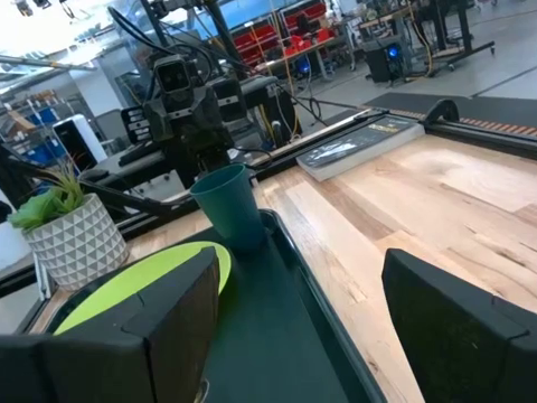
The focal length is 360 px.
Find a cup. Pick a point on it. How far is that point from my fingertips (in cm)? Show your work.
Where the fingertips would meet: at (302, 264), depth ≈ 10.9 cm
Cup: at (222, 191), depth ≈ 45.9 cm
Ahead = object depth - fingertip depth = 45.9 - 10.9 = 35.0 cm
Right of the fingertips ≈ -6.9 cm
Down from the fingertips ≈ -3.3 cm
Total distance = sqrt(ahead^2 + right^2 + down^2) = sqrt(35.0^2 + (-6.9)^2 + (-3.3)^2) = 35.8 cm
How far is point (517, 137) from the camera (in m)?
0.48
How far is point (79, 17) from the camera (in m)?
4.28
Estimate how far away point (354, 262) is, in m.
0.39
